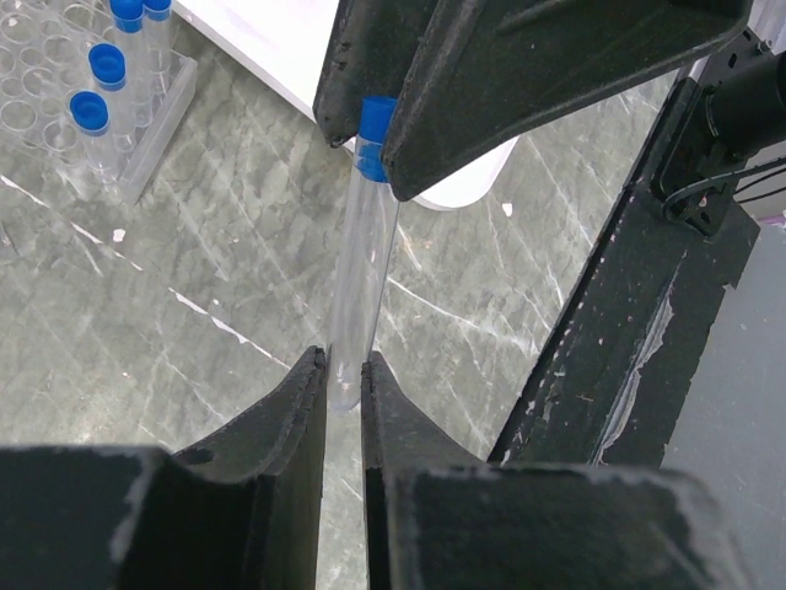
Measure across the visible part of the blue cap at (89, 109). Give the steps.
Real span ≈ 1.6 cm
Opposite edges: (89, 91), (89, 134)
Span in the image = 134 - 91 = 43 px
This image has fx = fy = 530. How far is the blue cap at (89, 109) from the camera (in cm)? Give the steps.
Distance from the camera = focal length * real span / span in the image = 530 * 1.6 / 43 = 19.7 cm
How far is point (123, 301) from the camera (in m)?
0.275
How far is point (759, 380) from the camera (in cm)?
42.5
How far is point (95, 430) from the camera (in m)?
0.264
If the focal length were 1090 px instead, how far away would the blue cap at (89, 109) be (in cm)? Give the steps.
Distance from the camera = focal length * real span / span in the image = 1090 * 1.6 / 43 = 40.6 cm
